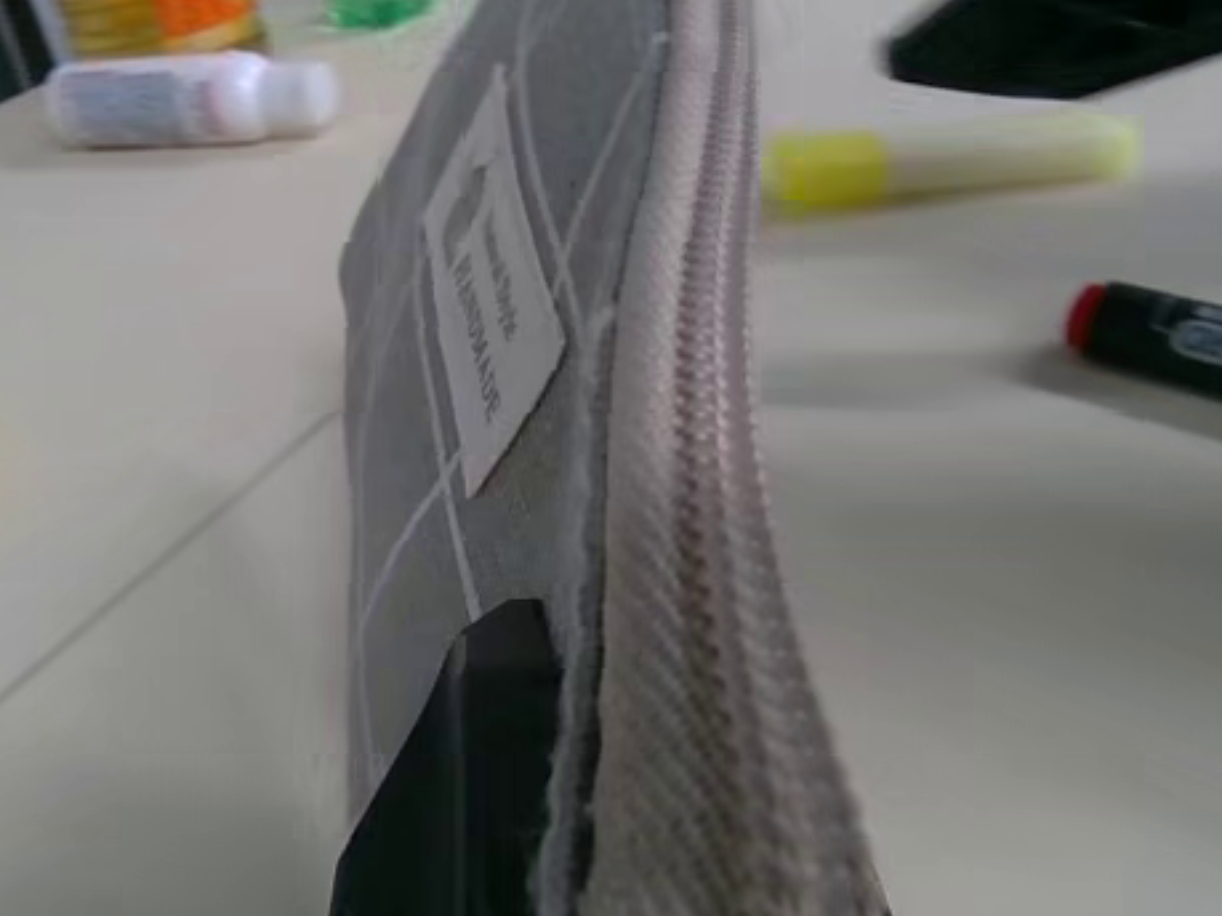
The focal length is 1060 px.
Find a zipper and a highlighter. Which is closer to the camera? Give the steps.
Zipper: at (704, 517), depth: about 6.5 cm
Highlighter: at (951, 158), depth: about 33.1 cm
Compare the depths: 6.5 < 33.1
Answer: zipper
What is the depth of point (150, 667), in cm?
23.0
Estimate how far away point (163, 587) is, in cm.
25.1
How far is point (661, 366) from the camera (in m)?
0.073
